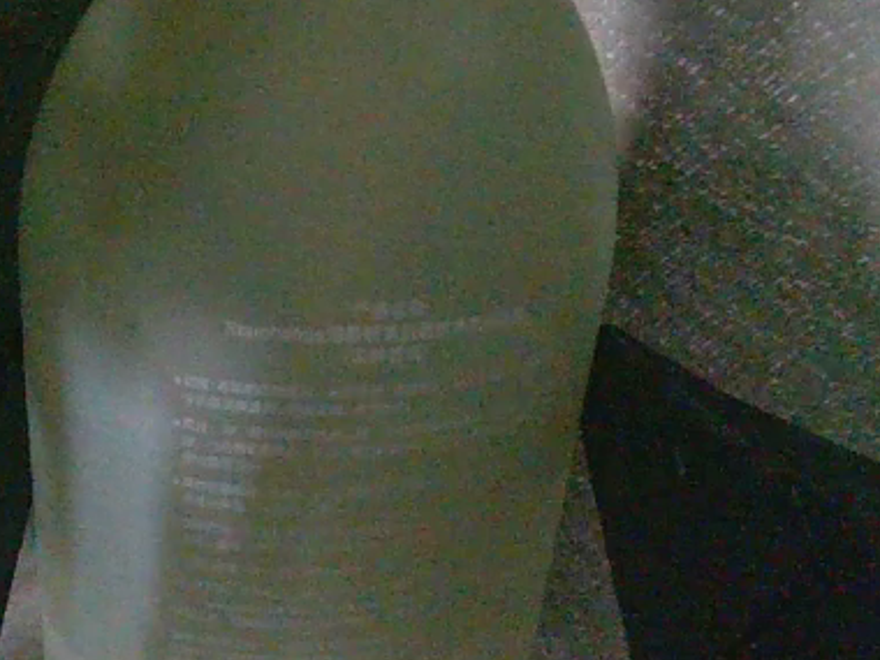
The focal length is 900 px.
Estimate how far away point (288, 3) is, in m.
0.09
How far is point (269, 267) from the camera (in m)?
0.09
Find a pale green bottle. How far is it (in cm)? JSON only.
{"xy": [316, 211], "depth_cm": 9.2}
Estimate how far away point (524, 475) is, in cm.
11.1
